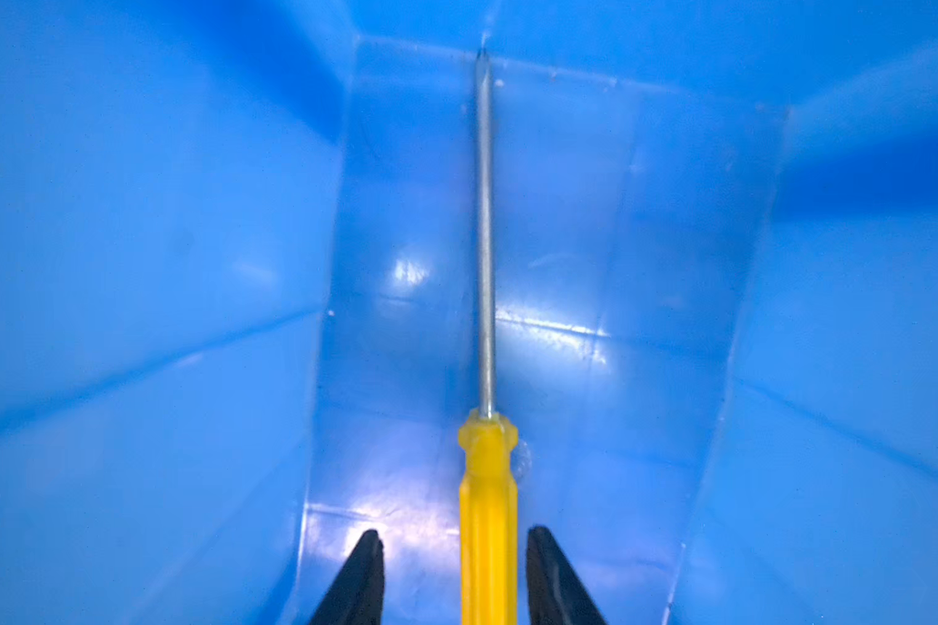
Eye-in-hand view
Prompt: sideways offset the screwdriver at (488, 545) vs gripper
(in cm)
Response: right: 1.5 cm

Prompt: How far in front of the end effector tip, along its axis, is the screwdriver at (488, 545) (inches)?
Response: 0.4 in

